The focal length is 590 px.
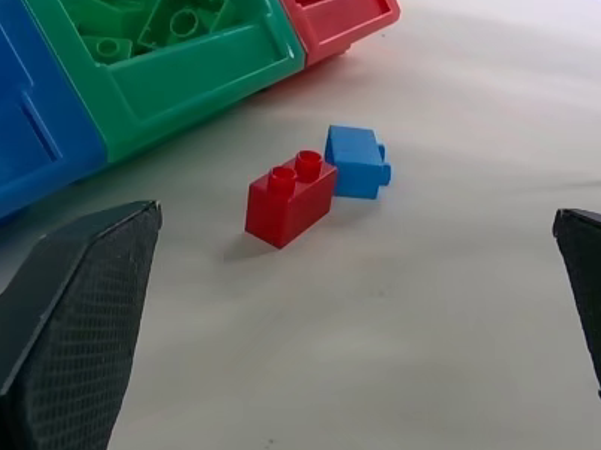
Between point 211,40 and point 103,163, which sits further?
point 211,40

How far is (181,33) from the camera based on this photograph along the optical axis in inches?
10.96

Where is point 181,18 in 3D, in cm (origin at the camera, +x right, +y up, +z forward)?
(-5.7, 10.0, 27.9)

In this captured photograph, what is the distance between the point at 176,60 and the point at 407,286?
122 millimetres

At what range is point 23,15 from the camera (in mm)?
176

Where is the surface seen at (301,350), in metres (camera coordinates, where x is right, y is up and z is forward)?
(0.001, -0.036, 0.172)

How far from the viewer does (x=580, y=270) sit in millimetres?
95

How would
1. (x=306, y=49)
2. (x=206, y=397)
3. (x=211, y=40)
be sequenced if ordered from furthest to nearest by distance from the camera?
(x=306, y=49) → (x=211, y=40) → (x=206, y=397)

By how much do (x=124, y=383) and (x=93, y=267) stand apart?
0.02 metres

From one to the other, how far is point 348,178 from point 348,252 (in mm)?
39

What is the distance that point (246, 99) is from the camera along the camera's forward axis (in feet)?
1.02

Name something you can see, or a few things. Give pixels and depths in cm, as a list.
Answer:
- red block (287,198): 20.2 cm

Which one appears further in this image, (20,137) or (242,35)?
(242,35)

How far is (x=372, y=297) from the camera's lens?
19.5 centimetres

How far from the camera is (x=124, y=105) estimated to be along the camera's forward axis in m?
0.20

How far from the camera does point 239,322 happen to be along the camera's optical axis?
0.584ft

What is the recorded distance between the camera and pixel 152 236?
0.328 feet

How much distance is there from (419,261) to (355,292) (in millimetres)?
32
